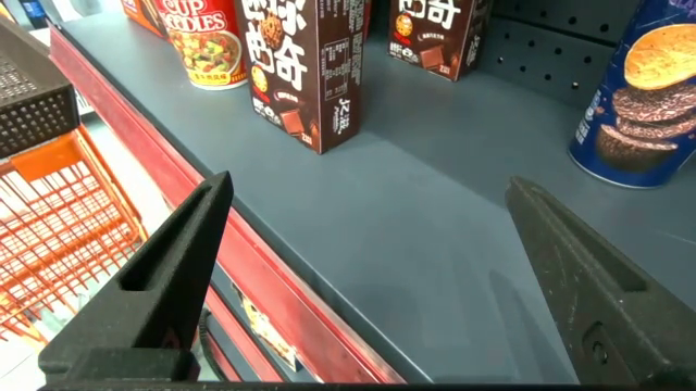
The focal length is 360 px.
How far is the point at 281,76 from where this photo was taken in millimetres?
239

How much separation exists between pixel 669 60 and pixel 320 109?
0.592 ft

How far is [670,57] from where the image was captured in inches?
6.67

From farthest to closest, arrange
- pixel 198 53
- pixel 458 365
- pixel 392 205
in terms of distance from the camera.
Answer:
pixel 198 53 > pixel 392 205 > pixel 458 365

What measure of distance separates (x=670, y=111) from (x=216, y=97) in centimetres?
30.0

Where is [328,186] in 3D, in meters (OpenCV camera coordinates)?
(-0.011, -0.005, 0.220)

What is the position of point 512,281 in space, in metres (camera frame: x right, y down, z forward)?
(0.080, 0.042, 0.171)

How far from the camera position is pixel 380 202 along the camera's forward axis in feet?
0.685

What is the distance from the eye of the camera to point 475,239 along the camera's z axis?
0.188 m

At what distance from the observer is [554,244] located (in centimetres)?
9.5

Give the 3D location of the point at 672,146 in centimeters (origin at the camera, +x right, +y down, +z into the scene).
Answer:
(17.5, -2.6, 18.9)

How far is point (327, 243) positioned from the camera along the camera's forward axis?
0.191 m

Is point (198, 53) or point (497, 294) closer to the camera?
point (497, 294)

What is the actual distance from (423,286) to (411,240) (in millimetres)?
27

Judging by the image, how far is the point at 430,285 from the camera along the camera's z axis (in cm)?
17.2

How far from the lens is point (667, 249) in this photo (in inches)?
7.19

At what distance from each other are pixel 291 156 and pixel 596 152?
0.626 ft

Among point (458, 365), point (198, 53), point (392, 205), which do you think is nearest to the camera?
point (458, 365)

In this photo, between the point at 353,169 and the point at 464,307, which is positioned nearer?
the point at 464,307

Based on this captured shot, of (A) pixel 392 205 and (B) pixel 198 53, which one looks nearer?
(A) pixel 392 205

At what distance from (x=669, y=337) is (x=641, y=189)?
0.618 feet

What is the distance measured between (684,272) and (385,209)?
0.151 meters

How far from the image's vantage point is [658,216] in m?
0.196
